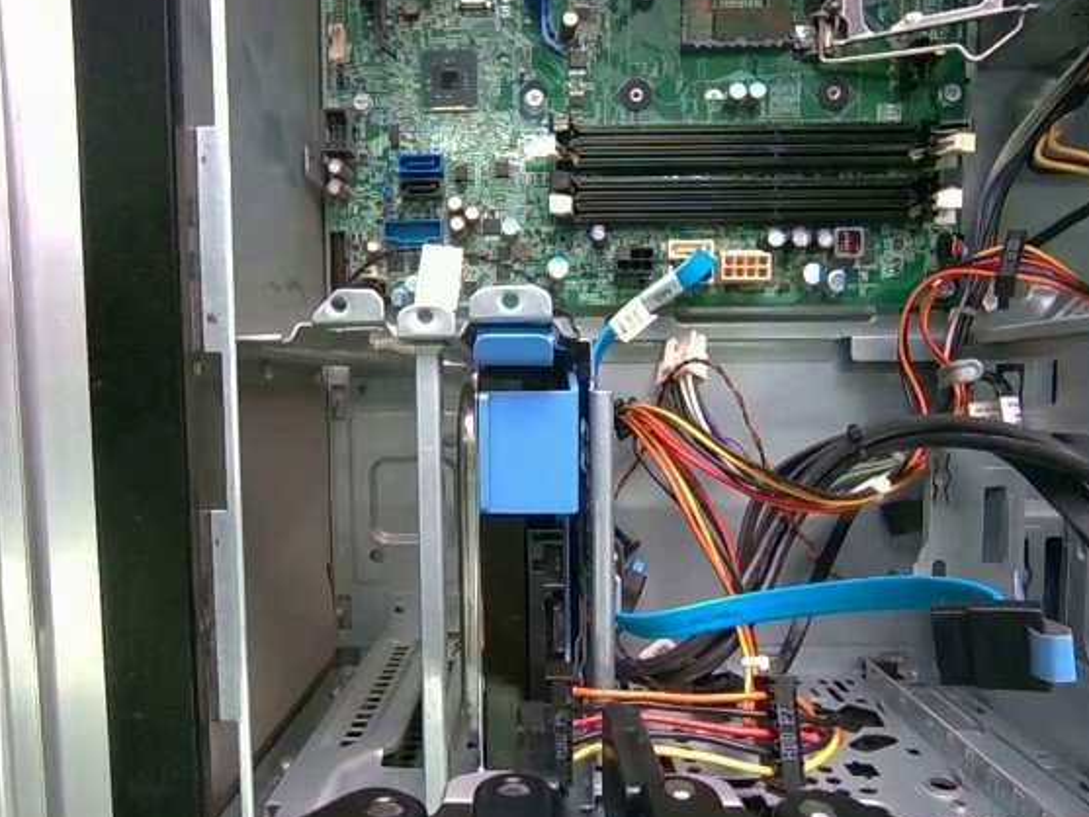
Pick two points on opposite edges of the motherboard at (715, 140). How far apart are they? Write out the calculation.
True size ≈ 23.2 cm
Endpoints: (321, 140), (943, 140)
Apparent size = 943 − 321 = 622 px
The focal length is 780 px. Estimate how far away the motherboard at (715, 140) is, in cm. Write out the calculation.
Depth = focal length × true size / apparent size = 780 × 23.2 / 622 = 29.1 cm
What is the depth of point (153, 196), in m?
0.148
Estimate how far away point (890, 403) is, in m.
0.314
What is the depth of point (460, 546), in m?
0.174
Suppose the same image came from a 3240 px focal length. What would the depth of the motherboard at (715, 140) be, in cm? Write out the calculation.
Depth = focal length × true size / apparent size = 3240 × 23.2 / 622 = 120.8 cm
